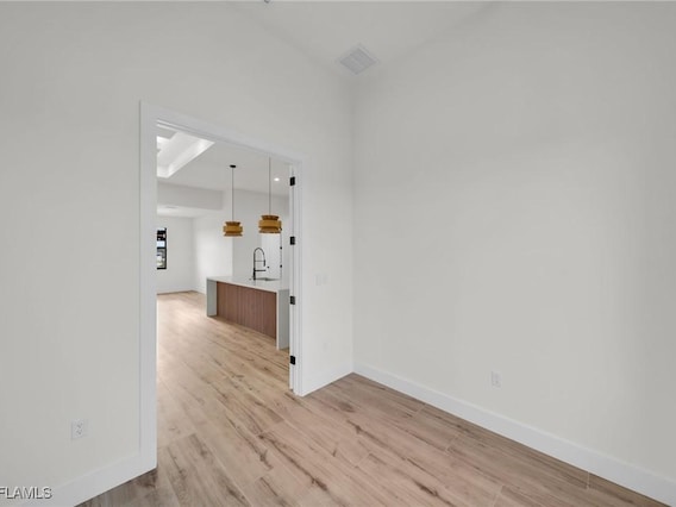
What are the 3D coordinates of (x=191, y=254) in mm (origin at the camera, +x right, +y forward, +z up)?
(-5250, 10292, -22)

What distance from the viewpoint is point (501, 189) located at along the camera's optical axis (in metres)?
2.15

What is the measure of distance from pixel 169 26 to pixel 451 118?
2.25m

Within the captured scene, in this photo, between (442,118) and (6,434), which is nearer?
(6,434)

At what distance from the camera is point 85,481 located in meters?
1.65

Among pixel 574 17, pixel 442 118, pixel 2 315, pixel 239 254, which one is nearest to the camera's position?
pixel 2 315

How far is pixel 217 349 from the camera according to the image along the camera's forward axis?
4182 mm

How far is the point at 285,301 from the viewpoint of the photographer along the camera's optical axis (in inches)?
171

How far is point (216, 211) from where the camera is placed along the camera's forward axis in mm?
8074

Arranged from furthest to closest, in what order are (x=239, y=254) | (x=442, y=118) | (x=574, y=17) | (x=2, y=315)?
(x=239, y=254), (x=442, y=118), (x=574, y=17), (x=2, y=315)

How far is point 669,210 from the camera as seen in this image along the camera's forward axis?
1.49m

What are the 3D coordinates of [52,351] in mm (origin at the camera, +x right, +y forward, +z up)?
(-1534, 1580, -532)

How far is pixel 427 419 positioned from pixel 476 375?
0.57 meters

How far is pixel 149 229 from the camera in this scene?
1.87m

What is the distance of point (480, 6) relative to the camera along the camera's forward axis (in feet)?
7.25

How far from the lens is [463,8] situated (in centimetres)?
224

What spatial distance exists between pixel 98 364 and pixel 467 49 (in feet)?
11.7

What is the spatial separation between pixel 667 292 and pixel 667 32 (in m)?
1.48

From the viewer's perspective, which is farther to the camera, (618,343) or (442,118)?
(442,118)

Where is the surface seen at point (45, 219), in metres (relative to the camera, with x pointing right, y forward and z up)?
(-1.54, 1.55, 0.18)

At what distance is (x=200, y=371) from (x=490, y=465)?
3.08 meters

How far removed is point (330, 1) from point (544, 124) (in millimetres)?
1890
